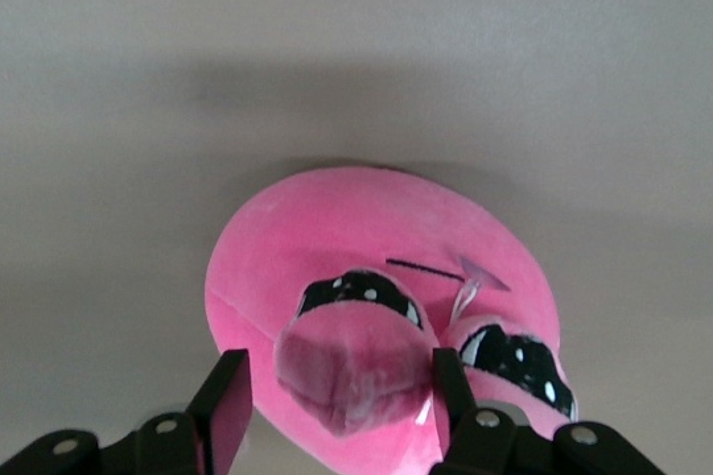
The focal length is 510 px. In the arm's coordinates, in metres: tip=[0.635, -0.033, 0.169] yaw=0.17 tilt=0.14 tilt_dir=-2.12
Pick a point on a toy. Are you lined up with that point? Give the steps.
Toy: at (354, 269)
Going straight down, the gripper lands at: (340, 371)
Gap right in the image ≈ -0.001 m
Gap up in the image ≈ 0.018 m
Image right, in the arm's axes = (cos(yaw), sin(yaw)) = (cos(0.17), sin(0.17)) = (0.986, 0.169)
Image up, in the arm's axes = (-sin(yaw), cos(yaw)) = (-0.169, 0.986)
Move = gap right × image right + gap up × image up = -0.001 × (0.986, 0.169) + 0.018 × (-0.169, 0.986) = (-0.004, 0.018) m
New position = tip + move = (0.635, -0.033) + (-0.004, 0.018) = (0.631, -0.015) m
Distance to move = √((-0.004)² + 0.018²) = 0.018 m
Lined up (within 0.02 m)? 0.018 < 0.02, so yes
